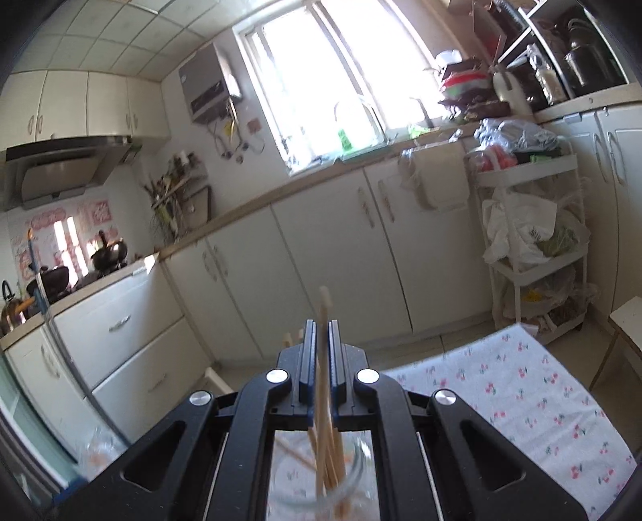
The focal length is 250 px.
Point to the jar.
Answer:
(353, 485)

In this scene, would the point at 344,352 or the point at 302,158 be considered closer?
the point at 344,352

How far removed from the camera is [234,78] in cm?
123.2

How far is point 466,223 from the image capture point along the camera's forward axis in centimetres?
74.0

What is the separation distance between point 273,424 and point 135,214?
207.2cm

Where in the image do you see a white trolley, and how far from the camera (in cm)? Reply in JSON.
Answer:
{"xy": [534, 241], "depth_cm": 47.8}

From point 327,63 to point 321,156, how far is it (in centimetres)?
68.2

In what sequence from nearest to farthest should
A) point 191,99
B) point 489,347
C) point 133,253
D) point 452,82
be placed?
point 489,347, point 452,82, point 191,99, point 133,253

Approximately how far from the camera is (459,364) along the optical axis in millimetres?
271

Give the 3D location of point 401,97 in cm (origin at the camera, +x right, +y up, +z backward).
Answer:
(46.8, 102.5, -117.0)

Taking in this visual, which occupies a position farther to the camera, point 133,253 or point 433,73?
point 133,253

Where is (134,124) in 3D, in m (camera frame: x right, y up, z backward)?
(-1.317, 1.003, -1.114)

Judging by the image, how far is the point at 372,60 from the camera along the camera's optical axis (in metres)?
1.12

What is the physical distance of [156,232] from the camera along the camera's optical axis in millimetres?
1558

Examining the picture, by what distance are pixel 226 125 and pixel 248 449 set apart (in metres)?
1.74

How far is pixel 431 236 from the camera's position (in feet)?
2.63

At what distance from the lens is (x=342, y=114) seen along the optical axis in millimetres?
1259

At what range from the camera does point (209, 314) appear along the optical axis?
1.19 metres

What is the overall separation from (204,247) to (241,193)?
58.7cm
